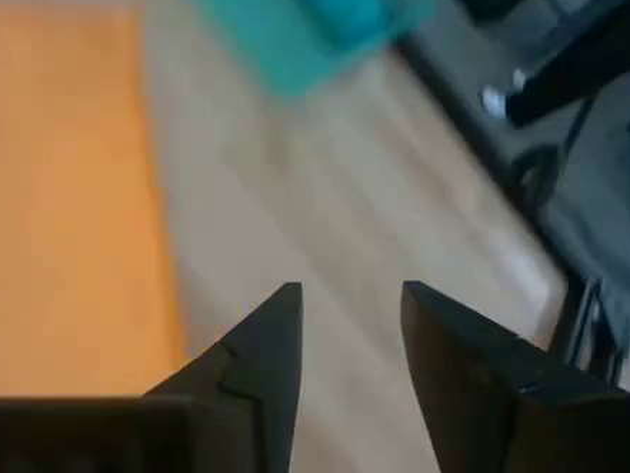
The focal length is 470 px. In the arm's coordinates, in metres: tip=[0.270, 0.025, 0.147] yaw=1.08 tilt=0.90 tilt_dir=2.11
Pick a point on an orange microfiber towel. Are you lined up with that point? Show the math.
Orange microfiber towel: at (12, 285)
Going straight down, the gripper lands at: (150, 353)
Error right in the picture ≈ -0.068 m
Error up in the picture ≈ 0.027 m
Picture right, in the arm's axes = (cos(yaw), sin(yaw)) = (cos(1.08), sin(1.08)) = (0.471, 0.882)
Picture up, in the arm's axes = (-sin(yaw), cos(yaw)) = (-0.882, 0.471)
Move = error right × picture right + error up × picture up = -0.068 × (0.471, 0.882) + 0.027 × (-0.882, 0.471) = (-0.056, -0.047) m
New position = tip + move = (0.270, 0.025) + (-0.056, -0.047) = (0.214, -0.022) m
Distance to move = √((-0.056)² + (-0.047)²) = 0.073 m
Lined up (within 0.02 m)? 0.073 ≥ 0.02, so no
